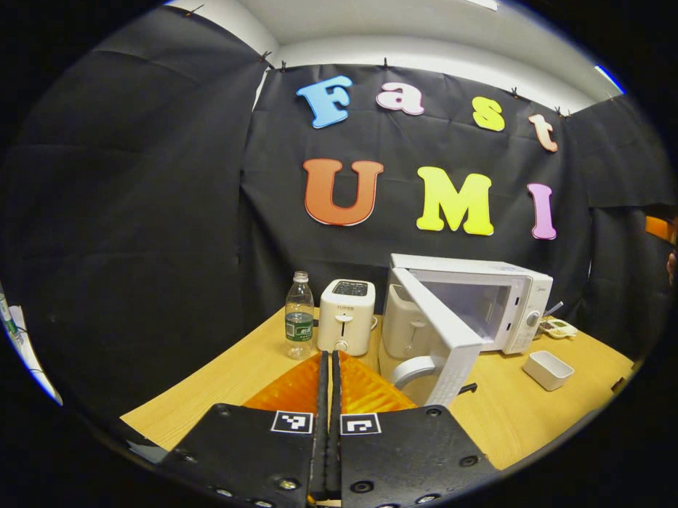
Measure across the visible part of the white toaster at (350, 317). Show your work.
Actual span ≈ 10.8 cm
Edges: (321, 314), (372, 320)
Span in pixels = √((372 - 321)² + (320 - 314)²) = 51 px
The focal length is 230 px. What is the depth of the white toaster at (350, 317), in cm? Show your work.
Depth = focal length × actual span / span in pixels = 230 × 10.8 / 51 = 48.7 cm
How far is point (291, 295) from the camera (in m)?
0.44
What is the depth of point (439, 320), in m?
0.18
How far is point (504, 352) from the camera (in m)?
0.42
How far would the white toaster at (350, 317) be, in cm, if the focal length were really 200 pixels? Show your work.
Depth = focal length × actual span / span in pixels = 200 × 10.8 / 51 = 42.4 cm
